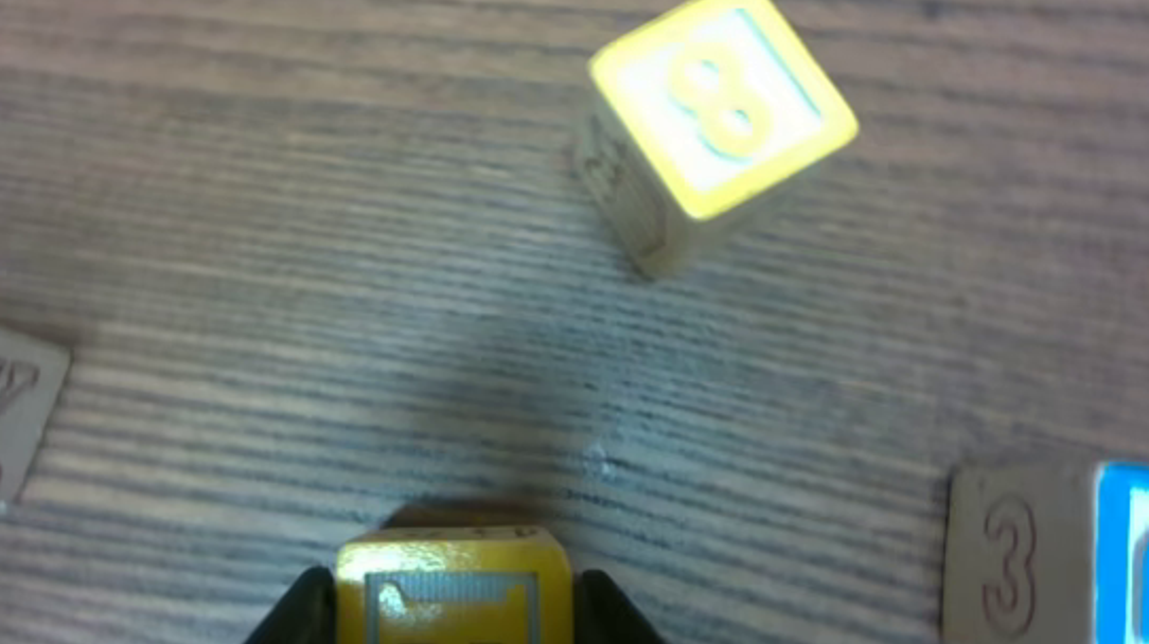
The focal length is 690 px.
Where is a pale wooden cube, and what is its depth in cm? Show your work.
Pixel: (719, 113)
Edges: (593, 196), (800, 45)
Size in the image = √((800 - 593)² + (196 - 45)²) = 256 px
Real size ≈ 3.9 cm
Distance = focal length × real size / size in the image = 690 × 3.9 / 256 = 10.5 cm
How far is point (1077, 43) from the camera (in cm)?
13.3
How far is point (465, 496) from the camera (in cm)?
12.0
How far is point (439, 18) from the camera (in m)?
0.139
